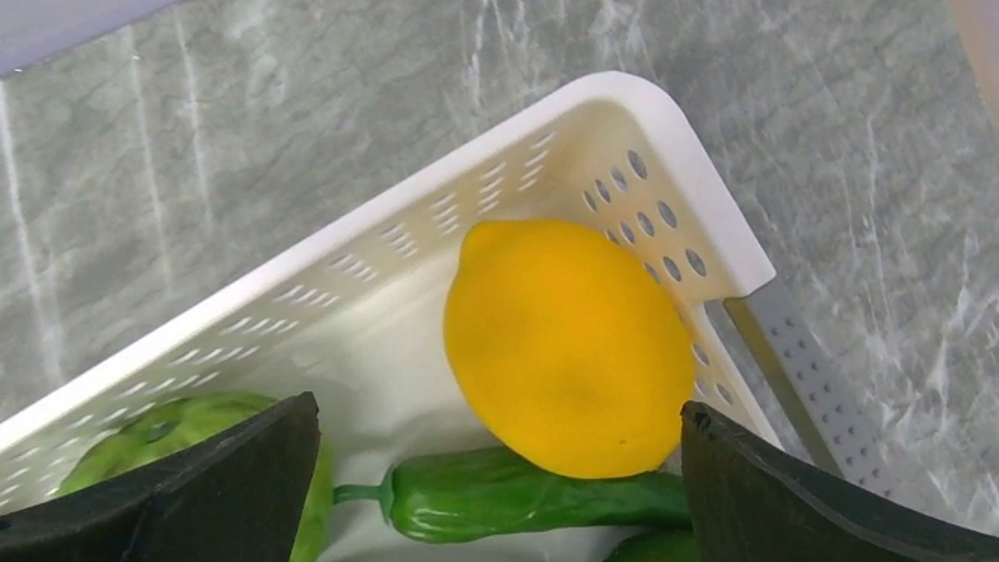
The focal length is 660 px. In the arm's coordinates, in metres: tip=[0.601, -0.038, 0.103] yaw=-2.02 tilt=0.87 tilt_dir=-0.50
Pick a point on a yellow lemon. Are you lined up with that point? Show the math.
Yellow lemon: at (570, 349)
Spot straight below the gripper: (491, 396)
Error right in the image ~ 0.021 m
Error up in the image ~ 0.014 m
Image right, in the arm's axes = (cos(yaw), sin(yaw)) = (cos(-2.02), sin(-2.02)) = (-0.434, -0.901)
Image up, in the arm's axes = (-sin(yaw), cos(yaw)) = (0.901, -0.434)
Move = error right * image right + error up * image up = 0.021 * (-0.434, -0.901) + 0.014 * (0.901, -0.434) = (0.003, -0.025) m
New position = tip + move = (0.601, -0.038) + (0.003, -0.025) = (0.604, -0.063) m
Length of the move = sqrt(0.003**2 + (-0.025)**2) = 0.025 m
Lined up (within 0.02 m)? 0.025 >= 0.02, so no
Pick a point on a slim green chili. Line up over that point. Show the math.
Slim green chili: at (517, 496)
Spot straight below the gripper: (491, 396)
Error right in the image ~ 0.008 m
Error up in the image ~ -0.034 m
Image right, in the arm's axes = (cos(yaw), sin(yaw)) = (cos(-2.02), sin(-2.02)) = (-0.434, -0.901)
Image up, in the arm's axes = (-sin(yaw), cos(yaw)) = (0.901, -0.434)
Move = error right * image right + error up * image up = 0.008 * (-0.434, -0.901) + (-0.034) * (0.901, -0.434) = (-0.034, 0.008) m
New position = tip + move = (0.601, -0.038) + (-0.034, 0.008) = (0.567, -0.030) m
Length of the move = sqrt((-0.034)**2 + 0.008**2) = 0.035 m
Lined up already (within 0.02 m)? 0.035 >= 0.02, so no
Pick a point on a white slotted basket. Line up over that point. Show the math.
White slotted basket: at (653, 138)
Spot straight below the gripper: (491, 396)
Error right in the image ~ 0.037 m
Error up in the image ~ 0.064 m
Image right, in the arm's axes = (cos(yaw), sin(yaw)) = (cos(-2.02), sin(-2.02)) = (-0.434, -0.901)
Image up, in the arm's axes = (-sin(yaw), cos(yaw)) = (0.901, -0.434)
Move = error right * image right + error up * image up = 0.037 * (-0.434, -0.901) + 0.064 * (0.901, -0.434) = (0.042, -0.061) m
New position = tip + move = (0.601, -0.038) + (0.042, -0.061) = (0.643, -0.099) m
Length of the move = sqrt(0.042**2 + (-0.061)**2) = 0.074 m
Lined up already (within 0.02 m)? 0.074 >= 0.02, so no
